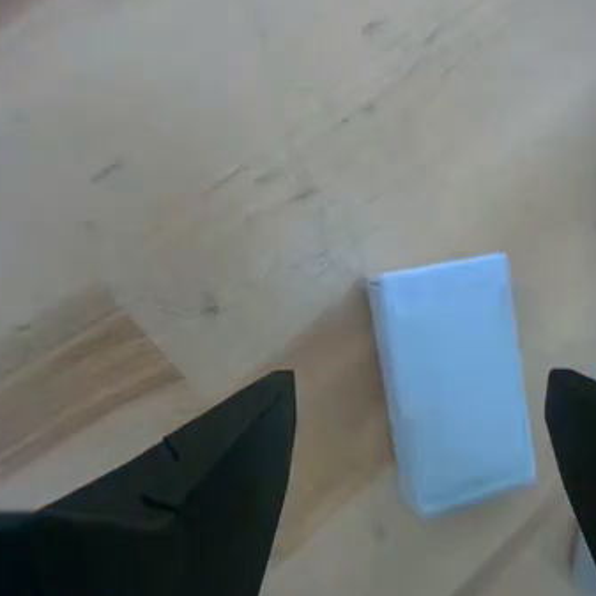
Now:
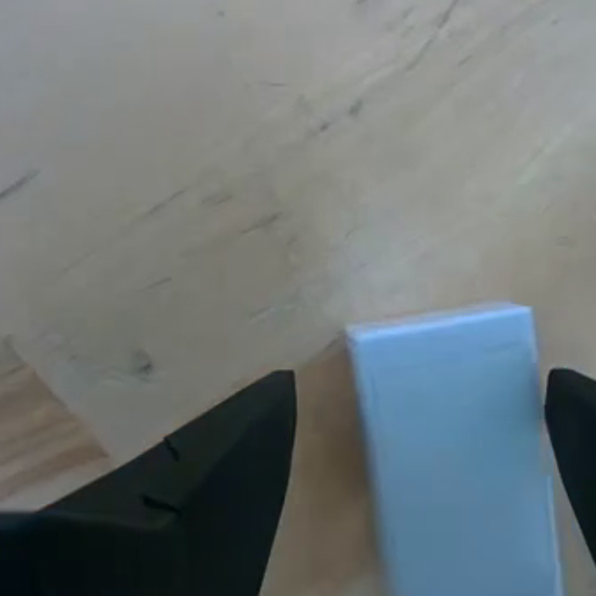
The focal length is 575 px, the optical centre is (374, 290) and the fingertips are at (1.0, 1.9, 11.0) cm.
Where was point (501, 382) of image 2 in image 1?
[488, 314]
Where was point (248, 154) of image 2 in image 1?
[289, 141]
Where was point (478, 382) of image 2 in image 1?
[469, 311]
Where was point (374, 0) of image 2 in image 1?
[379, 26]
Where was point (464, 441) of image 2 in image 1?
[461, 356]
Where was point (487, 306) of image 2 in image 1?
[472, 256]
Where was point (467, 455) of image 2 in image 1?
[464, 368]
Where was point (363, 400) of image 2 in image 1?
[380, 332]
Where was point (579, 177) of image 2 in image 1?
[536, 158]
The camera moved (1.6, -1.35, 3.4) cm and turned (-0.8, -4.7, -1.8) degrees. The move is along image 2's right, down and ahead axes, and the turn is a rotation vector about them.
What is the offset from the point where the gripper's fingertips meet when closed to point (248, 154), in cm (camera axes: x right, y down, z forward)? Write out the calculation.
In image 1: (289, 141)
Lens distortion: small
With the camera's turn undone = (289, 141) rotated by (0.8, 4.7, 1.8) degrees = (341, 132)
Shift in x = 341 - 248 = 93 px
Pixels from centre = 341 - 374 = -33 px
Depth = (focal length × move right - pixels from centre × move ahead) / shift = (575 × 1.6 - (-33) × 3.4) / 93 = (920 - (-112.2)) / 93 = 1032.2 / 93 = 11.1 cm
Right of the camera = (x - centre x) × depth / focal length = (248 - 374) × 11.1 / 575 = -2.4 cm
Down from the camera = (y - centre y) × depth / focal length = (154 - 290) × 11.1 / 575 = -2.6 cm
From the fingertips = (right, down, depth) - fingertips = (-2.4, -2.6, 11.1) - (1.0, 1.9, 11.0) = (-3.4, -4.5, 0.1) cm
Between the fingers? no
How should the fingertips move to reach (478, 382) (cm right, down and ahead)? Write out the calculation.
In image 1: (469, 311)
Lens distortion: small
With the camera's turn undone = (469, 311) rotated by (0.8, 4.7, 1.8) degrees = (518, 307)
Shift in y = 307 - 382 = -75 px
Pixels from centre = 307 - 290 = 17 px
Depth = (focal length × move down - pixels from centre × move ahead) / shift = (575 × (-1.35) - 17 × 3.4) / (-75) = (-776.25 - 57.8) / (-75) = -834.05 / (-75) = 11.1 cm
Right of the camera = (x - centre x) × depth / focal length = (478 - 374) × 11.1 / 575 = 2.0 cm
Down from the camera = (y - centre y) × depth / focal length = (382 - 290) × 11.1 / 575 = 1.8 cm
From the fingertips = (right, down, depth) - fingertips = (2.0, 1.8, 11.1) - (1.0, 1.9, 11.0) = (1.0, -0.1, 0.1) cm
Between the fingers? yes
